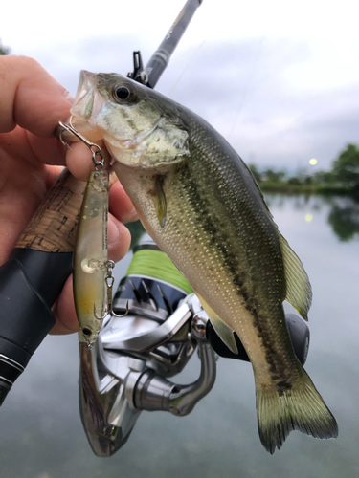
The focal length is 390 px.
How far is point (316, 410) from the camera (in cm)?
17.5
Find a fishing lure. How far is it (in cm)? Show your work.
Position in the image: (93, 249)
Edge pixels: (70, 119), (91, 345)
Apparent size = sqrt((91 - 70)^2 + (345 - 119)^2) = 227 px
True size: about 9.0 cm
Depth = focal length * true size / apparent size = 390 * 9.0 / 227 = 15.5 cm
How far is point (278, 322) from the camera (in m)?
0.182
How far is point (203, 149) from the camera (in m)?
0.177
